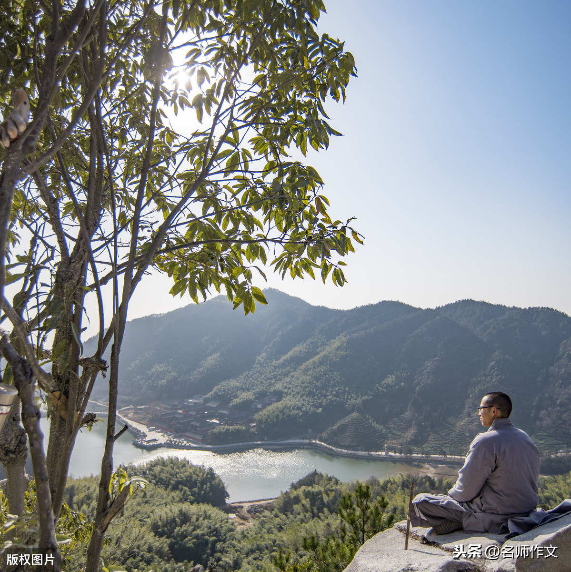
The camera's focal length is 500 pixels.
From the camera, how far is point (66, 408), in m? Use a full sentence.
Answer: The z-distance from the camera to point (66, 408) is 2.435 m.
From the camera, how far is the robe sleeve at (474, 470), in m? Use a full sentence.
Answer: The z-distance from the camera to the robe sleeve at (474, 470) is 2.966 m.
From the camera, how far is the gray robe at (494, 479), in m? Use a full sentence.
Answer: The z-distance from the camera to the gray robe at (494, 479) is 2.953 m.
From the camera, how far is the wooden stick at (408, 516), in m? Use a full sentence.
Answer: The z-distance from the camera to the wooden stick at (408, 516) is 2.995 m.
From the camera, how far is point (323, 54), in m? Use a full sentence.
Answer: The z-distance from the camera to point (323, 54) is 2.584 m.
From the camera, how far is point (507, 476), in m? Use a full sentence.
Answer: The z-distance from the camera to point (507, 476) is 2.928 m.
